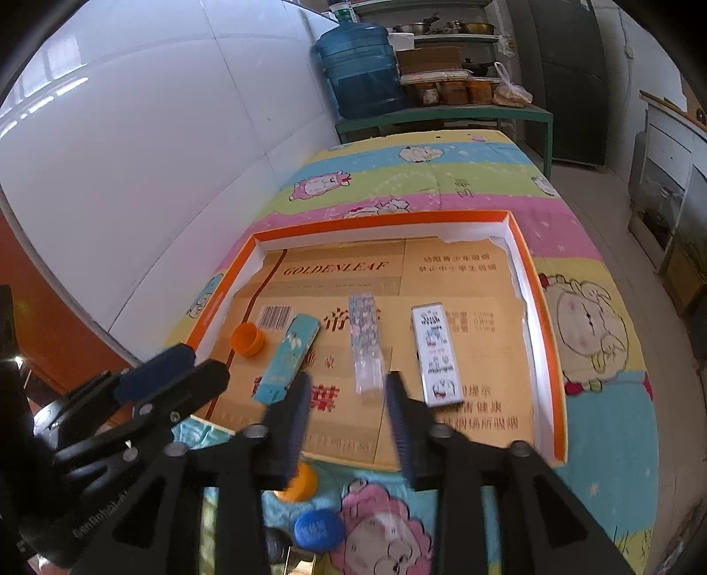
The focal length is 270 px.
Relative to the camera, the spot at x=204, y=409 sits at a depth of 8.2 inches.
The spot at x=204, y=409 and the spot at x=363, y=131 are 42.5 inches apart.
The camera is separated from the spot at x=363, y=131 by 36.0 inches.
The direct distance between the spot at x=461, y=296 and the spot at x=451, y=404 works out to 3.8 inches.
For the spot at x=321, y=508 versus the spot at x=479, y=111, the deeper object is the spot at x=479, y=111.
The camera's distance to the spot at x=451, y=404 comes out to 6.1 inches.
